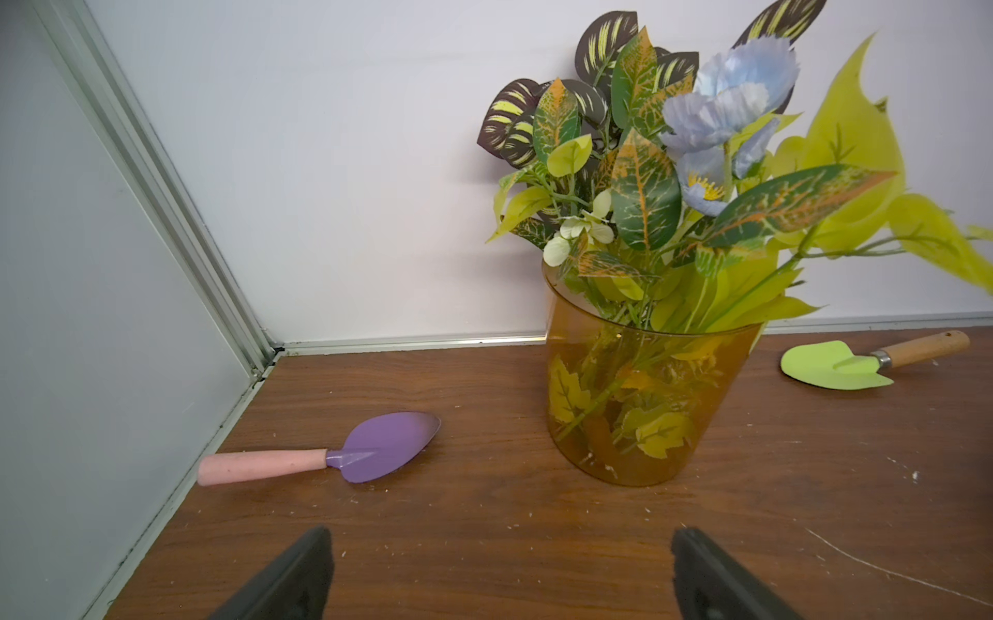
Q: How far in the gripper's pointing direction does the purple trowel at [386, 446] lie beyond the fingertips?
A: Around 200 millimeters.
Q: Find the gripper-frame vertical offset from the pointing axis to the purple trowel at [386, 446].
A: Down by 160 millimeters.
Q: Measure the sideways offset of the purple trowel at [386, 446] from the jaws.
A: Left by 109 millimeters.
